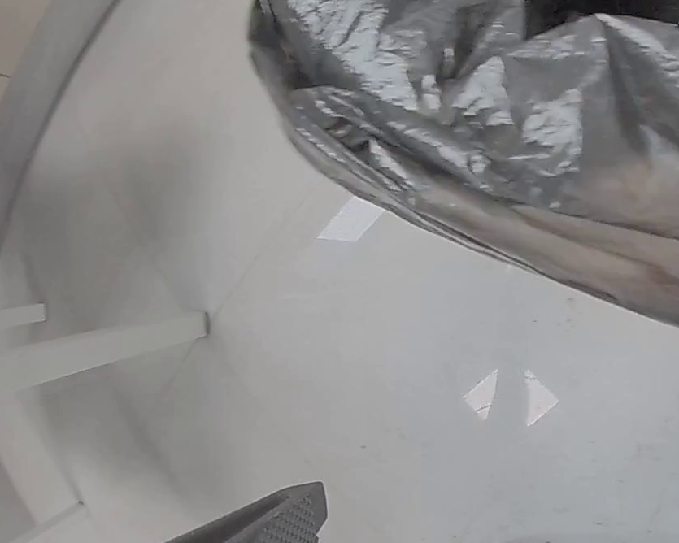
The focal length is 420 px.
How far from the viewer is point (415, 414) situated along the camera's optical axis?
362mm

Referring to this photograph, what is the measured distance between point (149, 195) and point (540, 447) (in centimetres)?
49.7

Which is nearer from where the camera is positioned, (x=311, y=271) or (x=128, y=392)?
(x=311, y=271)

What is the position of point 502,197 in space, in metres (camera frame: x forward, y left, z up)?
(0.085, -0.034, 0.016)

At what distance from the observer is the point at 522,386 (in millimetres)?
314

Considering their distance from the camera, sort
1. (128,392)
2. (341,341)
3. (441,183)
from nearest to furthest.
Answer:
(441,183)
(341,341)
(128,392)

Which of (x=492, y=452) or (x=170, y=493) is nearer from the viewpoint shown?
(x=492, y=452)

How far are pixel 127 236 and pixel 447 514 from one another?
48.0 centimetres

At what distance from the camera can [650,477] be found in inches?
10.30

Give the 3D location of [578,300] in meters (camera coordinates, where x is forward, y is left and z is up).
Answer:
(0.292, -0.184, -0.022)

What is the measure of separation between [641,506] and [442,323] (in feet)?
0.800

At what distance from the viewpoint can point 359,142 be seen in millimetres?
98

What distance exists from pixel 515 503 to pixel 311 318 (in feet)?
0.830

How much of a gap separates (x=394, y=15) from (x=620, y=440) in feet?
1.132

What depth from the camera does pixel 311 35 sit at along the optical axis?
0.103m

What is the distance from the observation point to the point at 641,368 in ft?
0.872

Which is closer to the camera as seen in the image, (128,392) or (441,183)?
(441,183)

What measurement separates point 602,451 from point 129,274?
55.3 centimetres

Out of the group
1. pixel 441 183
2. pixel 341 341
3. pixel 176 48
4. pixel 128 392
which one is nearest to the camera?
pixel 441 183

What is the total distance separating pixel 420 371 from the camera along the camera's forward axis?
1.173 ft

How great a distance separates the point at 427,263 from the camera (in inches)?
13.77

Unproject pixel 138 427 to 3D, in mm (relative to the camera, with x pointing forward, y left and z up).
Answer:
(554, 276, -195)

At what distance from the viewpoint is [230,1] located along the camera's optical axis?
0.452 meters
